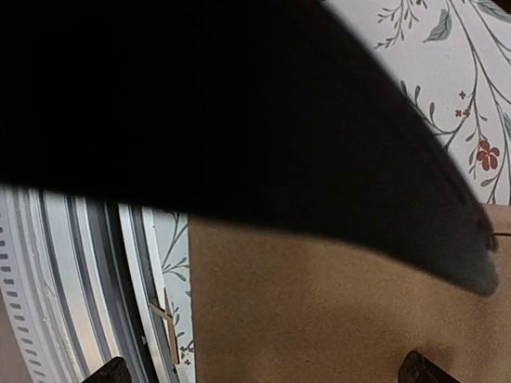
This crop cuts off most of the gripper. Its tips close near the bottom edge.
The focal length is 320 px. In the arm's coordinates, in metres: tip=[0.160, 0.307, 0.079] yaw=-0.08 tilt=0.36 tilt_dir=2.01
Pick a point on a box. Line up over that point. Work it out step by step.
Box: at (308, 324)
Going straight down, the gripper lands at: (267, 368)
Gap right in the image ≈ 0.014 m
Gap up in the image ≈ 0.017 m
Image right, in the arm's axes = (cos(yaw), sin(yaw)) = (cos(-0.08), sin(-0.08)) = (0.997, -0.080)
Image up, in the arm's axes = (-sin(yaw), cos(yaw)) = (0.080, 0.997)
Move = gap right × image right + gap up × image up = 0.014 × (0.997, -0.080) + 0.017 × (0.080, 0.997) = (0.015, 0.016) m
Goal = tip + move = (0.160, 0.307) + (0.015, 0.016) = (0.175, 0.323) m
Distance to move = √(0.015² + 0.016²) = 0.022 m
Lined up to begin with (within 0.02 m)? 0.022 ≥ 0.02, so no
